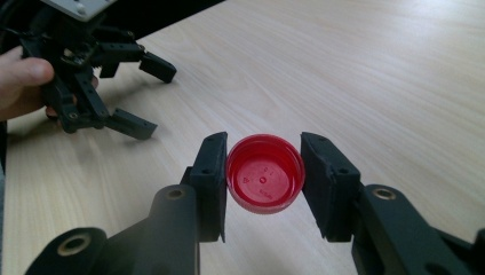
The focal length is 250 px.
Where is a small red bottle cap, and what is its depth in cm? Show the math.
Location: (264, 169)
Edges: (265, 134), (265, 213)
Size in the image = 213 - 134 = 79 px
Real size ≈ 2.9 cm
Depth = focal length * real size / size in the image = 250 * 2.9 / 79 = 9.2 cm
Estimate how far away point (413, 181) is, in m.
0.18
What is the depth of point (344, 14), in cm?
35.4
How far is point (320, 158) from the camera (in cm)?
8.1
